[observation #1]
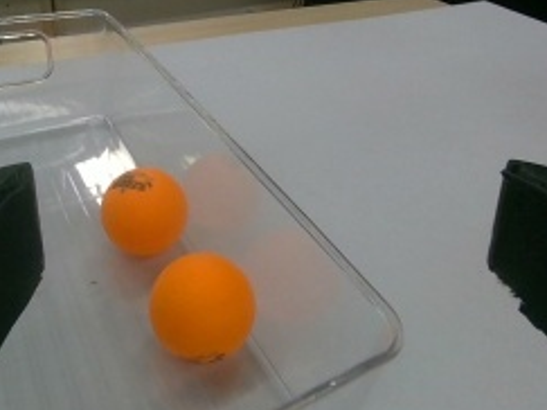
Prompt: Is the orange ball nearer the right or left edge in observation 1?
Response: left

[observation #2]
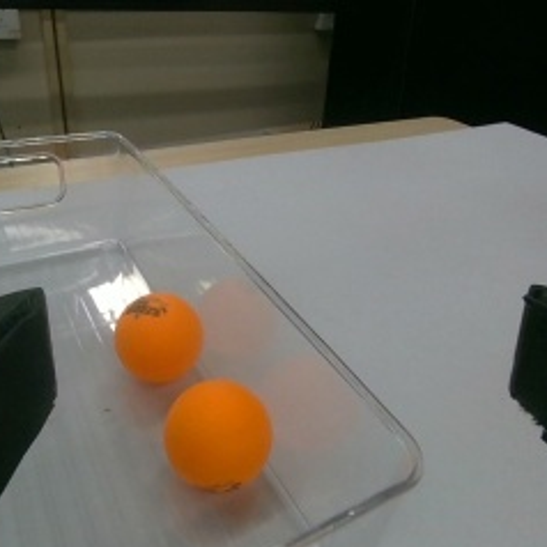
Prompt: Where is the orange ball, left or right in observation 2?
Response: left

